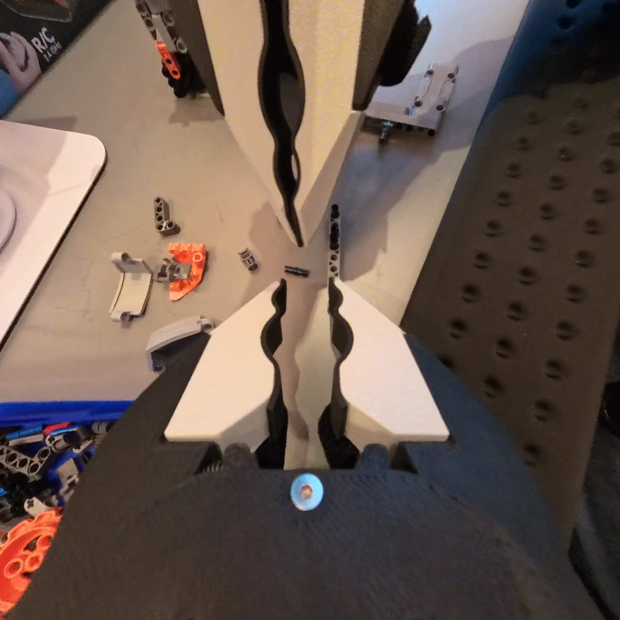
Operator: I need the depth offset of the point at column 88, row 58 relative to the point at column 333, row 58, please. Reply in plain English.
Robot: Estimated 18.2 cm.
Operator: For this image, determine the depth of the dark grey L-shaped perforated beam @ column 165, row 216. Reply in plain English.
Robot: Roughly 19.8 cm.
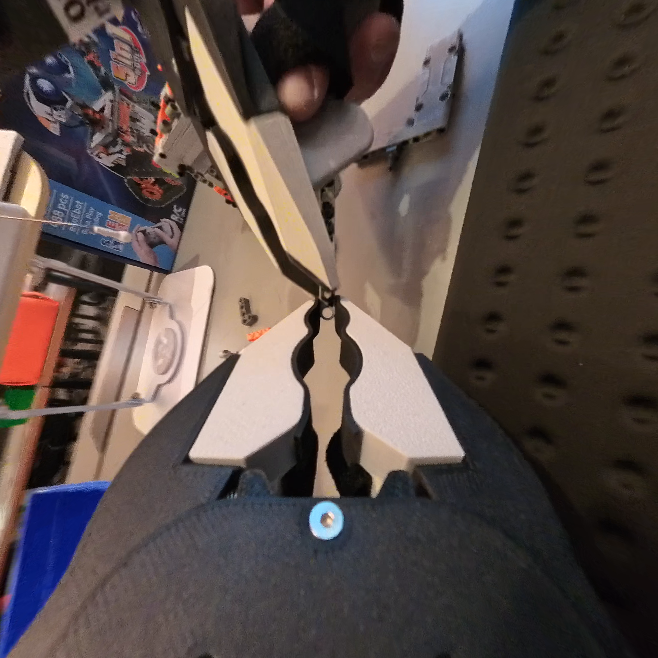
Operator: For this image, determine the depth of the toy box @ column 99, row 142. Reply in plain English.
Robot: Roughly 33.3 cm.
